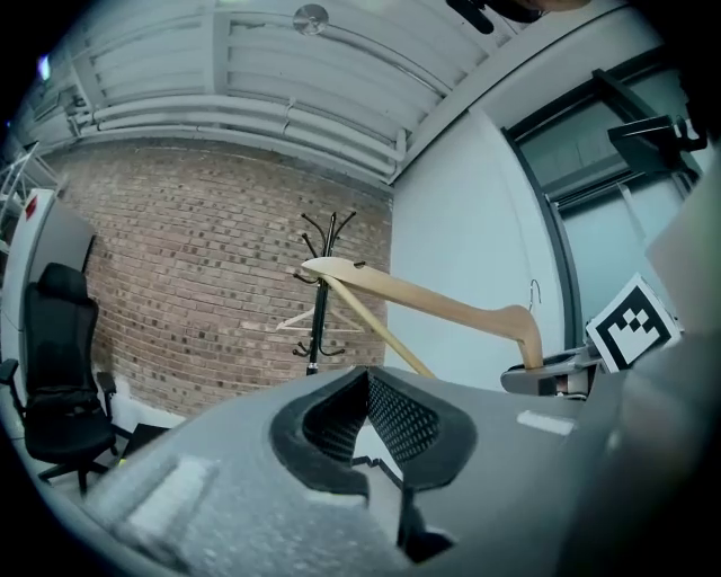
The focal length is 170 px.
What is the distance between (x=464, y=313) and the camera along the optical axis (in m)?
0.136

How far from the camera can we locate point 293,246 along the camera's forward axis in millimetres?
1128

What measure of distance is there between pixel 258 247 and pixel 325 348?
2.698 feet

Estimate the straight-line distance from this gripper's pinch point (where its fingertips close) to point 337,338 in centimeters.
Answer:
110.7

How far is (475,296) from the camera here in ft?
2.387

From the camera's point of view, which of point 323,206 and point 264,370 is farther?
point 323,206

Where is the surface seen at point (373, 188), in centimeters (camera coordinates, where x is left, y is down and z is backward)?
(-10.6, -96.3, -154.8)

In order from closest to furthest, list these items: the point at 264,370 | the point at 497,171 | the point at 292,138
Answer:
the point at 497,171 → the point at 264,370 → the point at 292,138

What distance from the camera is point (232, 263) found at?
0.933 meters

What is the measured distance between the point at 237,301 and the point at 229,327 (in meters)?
0.168

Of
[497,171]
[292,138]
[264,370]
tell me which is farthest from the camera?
[292,138]

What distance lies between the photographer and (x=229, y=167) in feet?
3.205

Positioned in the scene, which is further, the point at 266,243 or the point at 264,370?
the point at 266,243

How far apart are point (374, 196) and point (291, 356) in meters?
1.535

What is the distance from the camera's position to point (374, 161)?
122.2 centimetres

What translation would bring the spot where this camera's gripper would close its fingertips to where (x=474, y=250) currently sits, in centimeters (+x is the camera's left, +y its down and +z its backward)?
(-56.4, -23.3, -65.8)

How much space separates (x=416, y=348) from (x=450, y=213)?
2.889 feet

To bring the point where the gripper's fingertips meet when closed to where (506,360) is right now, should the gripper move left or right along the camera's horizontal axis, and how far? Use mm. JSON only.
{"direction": "right", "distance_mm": 567}

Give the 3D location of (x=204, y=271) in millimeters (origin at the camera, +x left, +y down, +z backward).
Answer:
(1000, -94, -843)

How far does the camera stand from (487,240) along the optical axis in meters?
0.709

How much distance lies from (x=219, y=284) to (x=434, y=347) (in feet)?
4.440

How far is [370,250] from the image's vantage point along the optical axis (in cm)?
139.5

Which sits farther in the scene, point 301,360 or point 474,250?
point 301,360

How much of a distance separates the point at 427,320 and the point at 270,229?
3.957 feet

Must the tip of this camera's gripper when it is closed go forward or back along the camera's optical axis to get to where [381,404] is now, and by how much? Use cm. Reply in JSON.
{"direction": "back", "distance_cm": 2.1}

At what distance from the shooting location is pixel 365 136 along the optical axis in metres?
1.017

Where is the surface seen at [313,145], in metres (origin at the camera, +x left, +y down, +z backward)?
(0.400, -1.144, -1.128)
